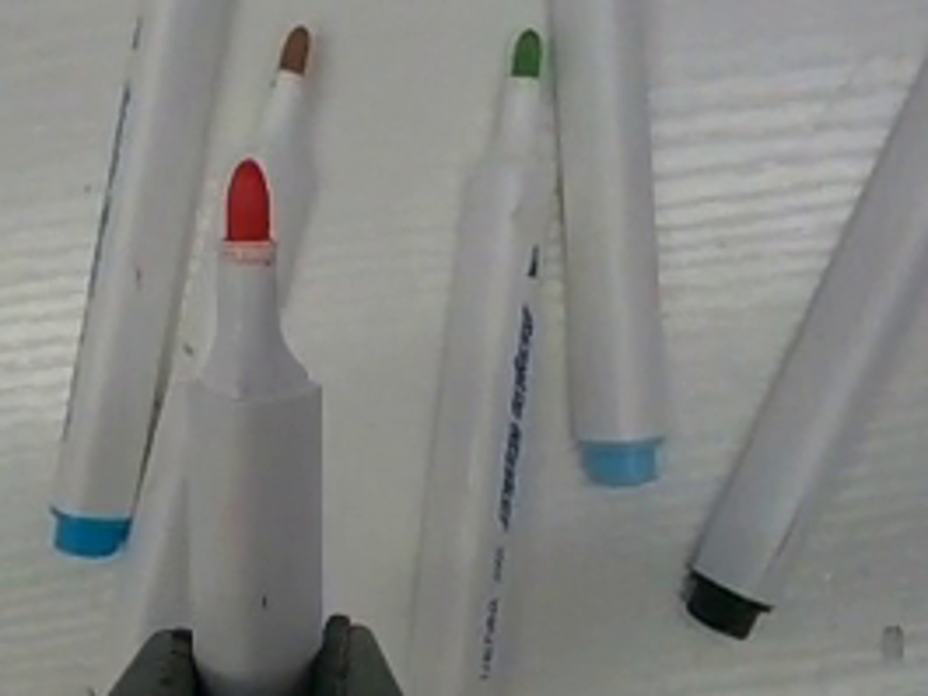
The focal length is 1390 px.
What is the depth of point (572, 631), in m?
0.211
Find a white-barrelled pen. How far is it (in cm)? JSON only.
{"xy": [835, 372], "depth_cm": 20.0}
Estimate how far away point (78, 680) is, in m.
0.223
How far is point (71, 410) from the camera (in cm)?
21.3
